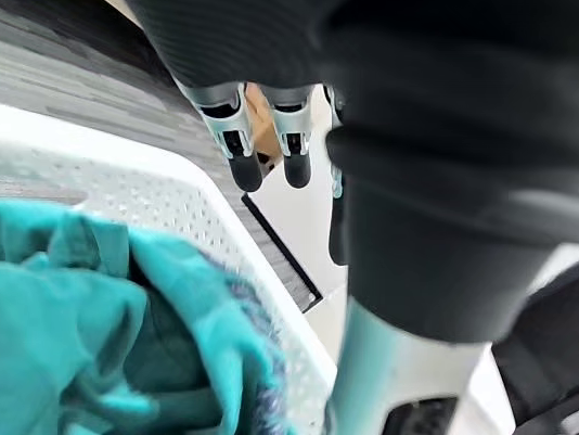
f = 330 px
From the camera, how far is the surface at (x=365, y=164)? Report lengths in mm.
approx. 63 millimeters
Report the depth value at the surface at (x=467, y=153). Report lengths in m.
approx. 0.056 meters
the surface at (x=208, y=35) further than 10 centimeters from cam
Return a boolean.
false
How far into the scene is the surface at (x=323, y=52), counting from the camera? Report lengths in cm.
approx. 6.2 centimeters
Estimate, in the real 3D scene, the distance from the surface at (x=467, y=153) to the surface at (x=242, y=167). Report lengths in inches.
approx. 4.8 inches
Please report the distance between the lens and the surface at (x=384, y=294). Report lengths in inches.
approx. 3.0 inches
